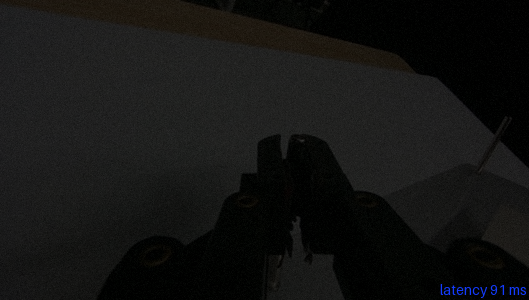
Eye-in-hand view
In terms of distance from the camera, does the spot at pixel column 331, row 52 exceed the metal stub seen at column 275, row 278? Yes
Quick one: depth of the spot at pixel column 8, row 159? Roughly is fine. That's 10 cm.
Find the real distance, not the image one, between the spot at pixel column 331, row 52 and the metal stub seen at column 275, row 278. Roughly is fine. roughly 36 cm
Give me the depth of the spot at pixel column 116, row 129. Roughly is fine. That's 13 cm.
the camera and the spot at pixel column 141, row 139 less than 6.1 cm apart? No
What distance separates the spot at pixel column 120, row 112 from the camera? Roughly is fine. It's 14 cm away.
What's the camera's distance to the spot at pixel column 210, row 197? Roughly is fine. I'd estimate 14 cm.
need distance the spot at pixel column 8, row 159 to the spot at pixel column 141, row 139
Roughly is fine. Roughly 5 cm in a straight line.
